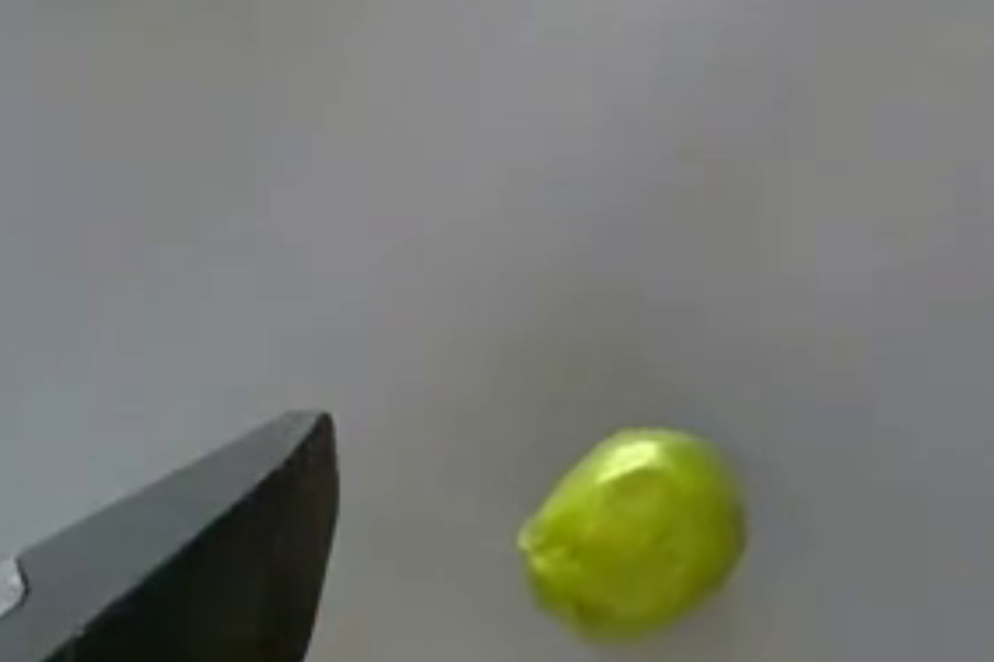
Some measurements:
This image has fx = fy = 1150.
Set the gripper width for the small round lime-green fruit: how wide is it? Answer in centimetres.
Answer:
5.0
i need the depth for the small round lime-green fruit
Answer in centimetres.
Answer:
25.0
